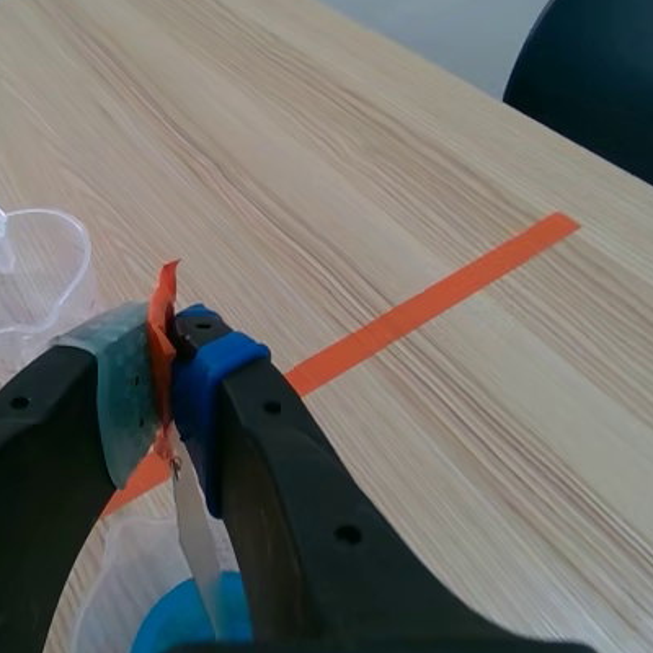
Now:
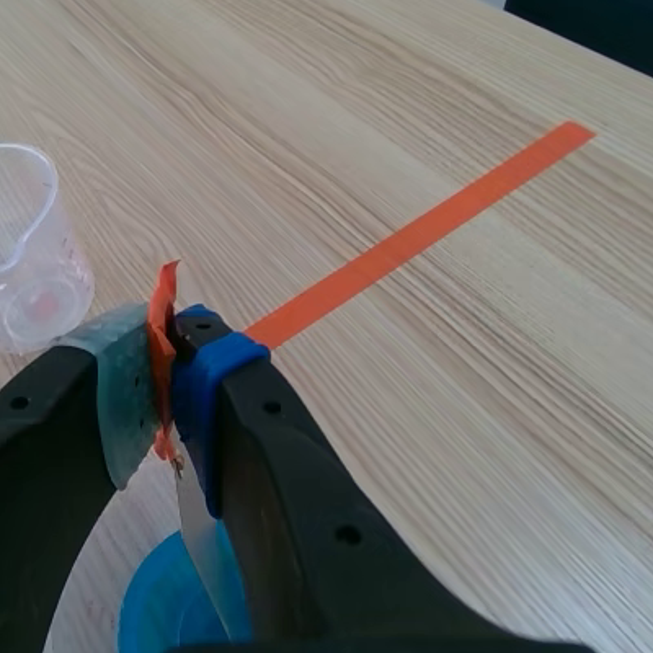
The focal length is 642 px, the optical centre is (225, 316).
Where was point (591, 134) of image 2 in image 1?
[577, 226]
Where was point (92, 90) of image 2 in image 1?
[118, 151]
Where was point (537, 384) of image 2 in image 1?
[519, 459]
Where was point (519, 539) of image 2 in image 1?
[496, 604]
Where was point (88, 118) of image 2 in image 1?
[114, 178]
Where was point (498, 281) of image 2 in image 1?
[487, 360]
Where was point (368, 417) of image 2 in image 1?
[362, 481]
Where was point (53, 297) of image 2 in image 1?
hidden
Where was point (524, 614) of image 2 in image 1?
out of view
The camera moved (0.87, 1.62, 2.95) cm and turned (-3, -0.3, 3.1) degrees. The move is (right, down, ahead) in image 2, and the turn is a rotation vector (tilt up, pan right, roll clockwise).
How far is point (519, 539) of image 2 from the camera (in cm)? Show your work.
Match in image 1: (496, 604)
Lens distortion: small
With the camera's turn undone = (496, 604) rotated by (3, 0.3, -3.1) degrees = (508, 550)
Disparity in x = 508 − 519 = -11 px
Pixels from centre = 508 − 225 = 283 px
Depth = (focal length × move right − pixels from centre × move ahead) / disparity = (642 × 0.87 − 283 × 2.95) / (-11) = (558.54 − 834.85) / (-11) = -276.31 / (-11) = 25.1 cm
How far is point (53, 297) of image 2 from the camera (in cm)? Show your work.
Match in image 1: hidden, so can't triangulate
Depth by eye ≈ 33.1 cm
